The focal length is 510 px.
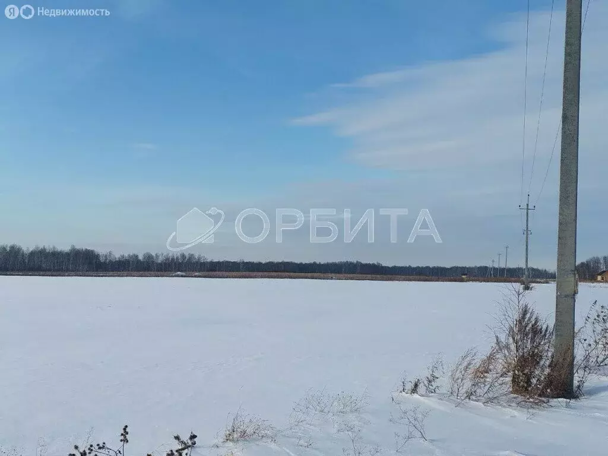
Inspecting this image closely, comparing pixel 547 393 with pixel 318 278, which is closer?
pixel 547 393

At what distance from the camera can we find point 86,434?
634 cm

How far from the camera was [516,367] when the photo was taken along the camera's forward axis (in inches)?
252

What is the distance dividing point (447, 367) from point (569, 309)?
134 inches

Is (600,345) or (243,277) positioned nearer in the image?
(600,345)

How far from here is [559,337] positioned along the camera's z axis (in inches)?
255

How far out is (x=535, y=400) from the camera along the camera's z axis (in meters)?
5.99

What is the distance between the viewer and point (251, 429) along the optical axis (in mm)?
5391

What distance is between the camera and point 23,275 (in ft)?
236

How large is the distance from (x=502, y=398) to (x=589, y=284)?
191 feet

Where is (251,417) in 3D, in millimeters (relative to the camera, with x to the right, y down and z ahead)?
(-691, 2488, 6672)

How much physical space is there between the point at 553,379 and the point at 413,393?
174 centimetres

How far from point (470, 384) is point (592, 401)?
1.48 metres

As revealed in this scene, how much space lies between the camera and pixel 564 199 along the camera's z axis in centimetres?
661

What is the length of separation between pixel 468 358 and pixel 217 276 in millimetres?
56717

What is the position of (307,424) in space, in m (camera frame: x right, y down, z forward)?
(0.04, 2.18, 5.63)

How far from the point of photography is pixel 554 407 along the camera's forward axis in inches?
231

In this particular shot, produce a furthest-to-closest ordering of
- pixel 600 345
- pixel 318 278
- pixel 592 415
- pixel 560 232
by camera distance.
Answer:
pixel 318 278 → pixel 600 345 → pixel 560 232 → pixel 592 415

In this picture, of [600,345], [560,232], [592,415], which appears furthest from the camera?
[600,345]

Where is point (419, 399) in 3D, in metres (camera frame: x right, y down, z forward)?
(1.48, 2.21, 6.51)

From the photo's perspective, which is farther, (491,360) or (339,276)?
(339,276)

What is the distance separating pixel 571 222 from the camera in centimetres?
653

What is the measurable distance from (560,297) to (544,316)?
12.8 m
